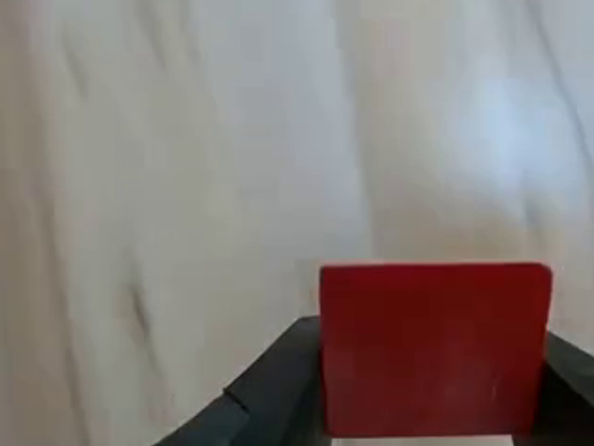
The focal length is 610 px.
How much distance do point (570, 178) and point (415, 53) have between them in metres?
0.055

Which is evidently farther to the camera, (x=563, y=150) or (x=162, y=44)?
(x=162, y=44)

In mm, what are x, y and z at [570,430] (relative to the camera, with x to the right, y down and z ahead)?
(34, 26, 71)

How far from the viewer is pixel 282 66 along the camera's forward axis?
177mm

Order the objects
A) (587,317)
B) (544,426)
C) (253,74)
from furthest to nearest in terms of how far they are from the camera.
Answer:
(253,74), (587,317), (544,426)

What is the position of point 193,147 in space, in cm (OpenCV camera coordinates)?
(-2.9, -2.2, 18.2)

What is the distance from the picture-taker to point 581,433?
6.8 centimetres

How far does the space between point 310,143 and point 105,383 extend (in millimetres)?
94

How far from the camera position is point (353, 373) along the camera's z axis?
0.087 meters

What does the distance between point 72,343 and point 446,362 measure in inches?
5.48

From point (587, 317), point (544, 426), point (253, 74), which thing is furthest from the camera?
point (253, 74)

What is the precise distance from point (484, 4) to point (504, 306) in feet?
0.368

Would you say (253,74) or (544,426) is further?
(253,74)

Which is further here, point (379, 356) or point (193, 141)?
point (193, 141)

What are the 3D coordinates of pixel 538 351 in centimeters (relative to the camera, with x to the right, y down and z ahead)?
(3.4, 1.8, 8.2)

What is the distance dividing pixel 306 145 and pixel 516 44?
64 millimetres

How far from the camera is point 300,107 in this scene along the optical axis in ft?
0.576

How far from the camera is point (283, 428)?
0.066 metres

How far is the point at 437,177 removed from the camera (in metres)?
0.167

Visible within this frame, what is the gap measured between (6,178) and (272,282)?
3.47 inches

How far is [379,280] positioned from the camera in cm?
8.3

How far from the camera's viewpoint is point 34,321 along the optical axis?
0.193 metres

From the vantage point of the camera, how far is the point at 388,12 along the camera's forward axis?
17.0 cm
